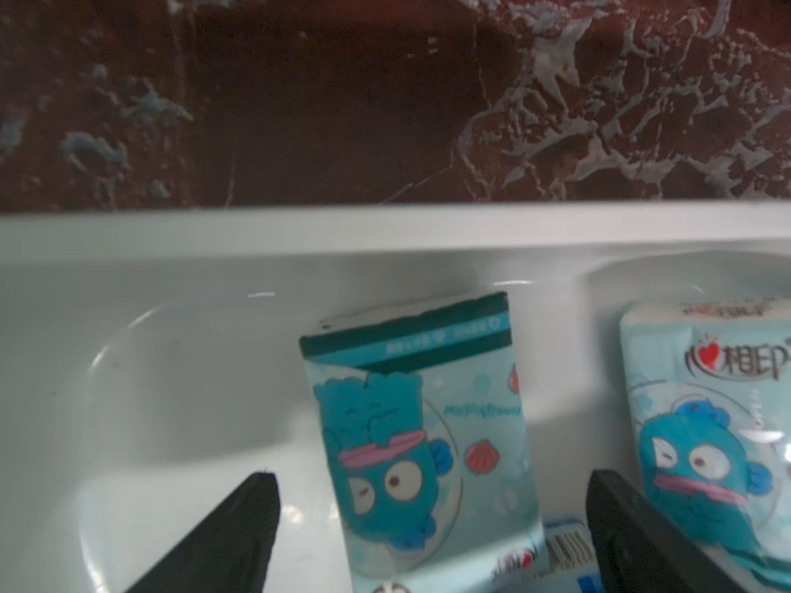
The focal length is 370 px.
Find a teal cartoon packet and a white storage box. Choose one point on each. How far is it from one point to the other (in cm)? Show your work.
Teal cartoon packet: at (412, 379), depth ~ 8.8 cm
White storage box: at (105, 379), depth ~ 10.4 cm
Difference in the image plane ~ 8.8 cm
Depth difference = 10.4 - 8.8 = 1.6 cm
Straight-line distance = sqrt(difference in the image plane**2 + depth difference**2) = sqrt(8.8**2 + 1.6**2) = 8.9 cm
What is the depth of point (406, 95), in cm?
11.2
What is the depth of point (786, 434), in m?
0.089
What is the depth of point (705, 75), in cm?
12.5
